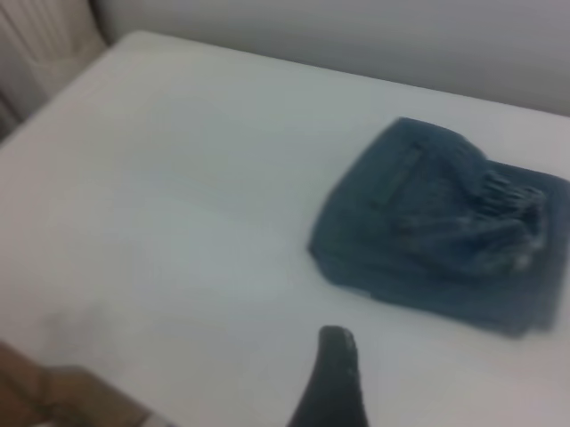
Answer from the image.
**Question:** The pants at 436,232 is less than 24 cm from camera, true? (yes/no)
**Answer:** no

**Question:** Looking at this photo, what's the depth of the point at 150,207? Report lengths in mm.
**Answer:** Close to 763 mm.

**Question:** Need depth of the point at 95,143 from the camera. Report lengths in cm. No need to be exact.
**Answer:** 88 cm or so.

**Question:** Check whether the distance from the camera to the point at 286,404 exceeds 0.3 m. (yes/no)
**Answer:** yes

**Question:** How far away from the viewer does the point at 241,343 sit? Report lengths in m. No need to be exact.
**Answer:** Approximately 0.60 m.

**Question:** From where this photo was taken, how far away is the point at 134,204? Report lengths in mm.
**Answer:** About 772 mm.

